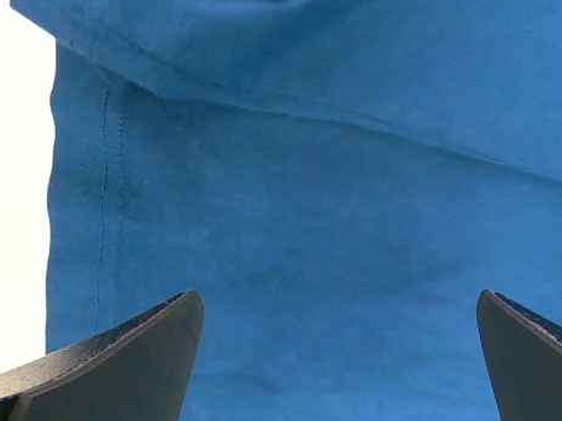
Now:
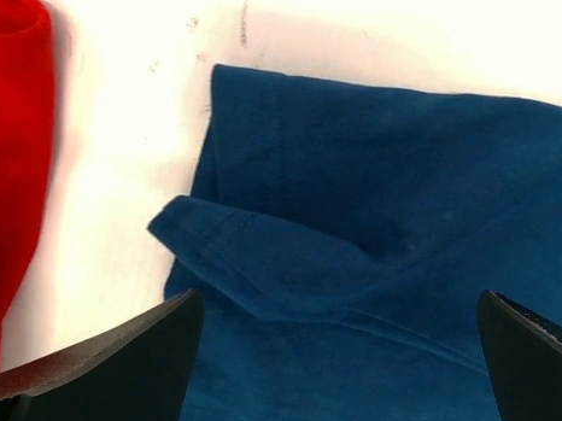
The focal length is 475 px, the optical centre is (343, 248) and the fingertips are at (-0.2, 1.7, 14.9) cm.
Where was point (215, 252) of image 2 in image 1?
[95, 17]
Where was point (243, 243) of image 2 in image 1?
[125, 5]
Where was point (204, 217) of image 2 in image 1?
out of view
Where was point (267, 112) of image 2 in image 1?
out of view
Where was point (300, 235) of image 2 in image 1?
out of view
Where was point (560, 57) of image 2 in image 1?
out of view
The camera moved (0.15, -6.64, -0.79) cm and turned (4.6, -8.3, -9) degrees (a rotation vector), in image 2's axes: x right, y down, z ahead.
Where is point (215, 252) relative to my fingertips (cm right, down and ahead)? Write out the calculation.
Match in image 1: (95, 17)
Lens distortion: small
With the camera's turn undone = (95, 17) rotated by (-4.6, 8.3, 9) degrees = (216, 46)
Shift in y = 46 - 252 = -206 px
Pixels from centre = 46 - 248 = -202 px
Depth = (focal length · move down - pixels from centre · move ahead) / shift = (475 · (-6.64) - (-202) · (-0.79)) / (-206) = (-3154 - 159.58) / (-206) = -3313.58 / (-206) = 16.1 cm
Right of the camera = (x - centre x) · depth / focal length = (215 - 343) · 16.1 / 475 = -4.3 cm
Down from the camera = (y - centre y) · depth / focal length = (252 - 248) · 16.1 / 475 = 0.1 cm
Offset = (right, down, depth) - fingertips = (-4.3, 0.1, 16.1) - (-0.2, 1.7, 14.9) = (-4.1, -1.6, 1.2) cm
Between the fingers? no
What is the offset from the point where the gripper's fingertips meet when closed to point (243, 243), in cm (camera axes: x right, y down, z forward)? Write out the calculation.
Match in image 1: (125, 5)
Lens distortion: small
With the camera's turn undone = (125, 5) rotated by (-4.6, 8.3, 9) degrees = (243, 38)
Shift in y = 38 - 243 = -205 px
Pixels from centre = 38 - 248 = -210 px
Depth = (focal length · move down - pixels from centre · move ahead) / shift = (475 · (-6.64) - (-210) · (-0.79)) / (-205) = (-3154 - 165.9) / (-205) = -3319.9 / (-205) = 16.2 cm
Right of the camera = (x - centre x) · depth / focal length = (243 - 343) · 16.2 / 475 = -3.4 cm
Down from the camera = (y - centre y) · depth / focal length = (243 - 248) · 16.2 / 475 = -0.2 cm
Offset = (right, down, depth) - fingertips = (-3.4, -0.2, 16.2) - (-0.2, 1.7, 14.9) = (-3.2, -1.9, 1.3) cm
Between the fingers? no
